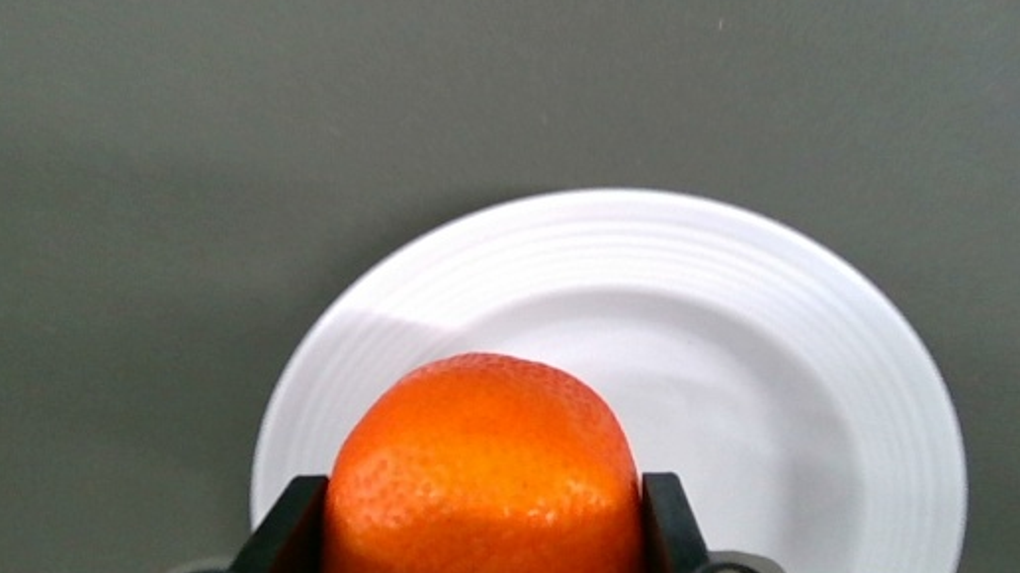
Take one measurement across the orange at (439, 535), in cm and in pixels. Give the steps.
True span ≈ 5.8 cm
Edge pixels: (325, 535), (639, 535)
Span in the image = 639 - 325 = 314 px
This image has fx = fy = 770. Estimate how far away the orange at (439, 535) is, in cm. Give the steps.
Distance from the camera = focal length × true span / span in the image = 770 × 5.8 / 314 = 14.2 cm
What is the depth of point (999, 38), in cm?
22.9
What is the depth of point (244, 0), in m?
0.23
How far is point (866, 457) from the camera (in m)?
0.23
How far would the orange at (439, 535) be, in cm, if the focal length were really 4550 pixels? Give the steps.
Distance from the camera = focal length × true span / span in the image = 4550 × 5.8 / 314 = 84.0 cm
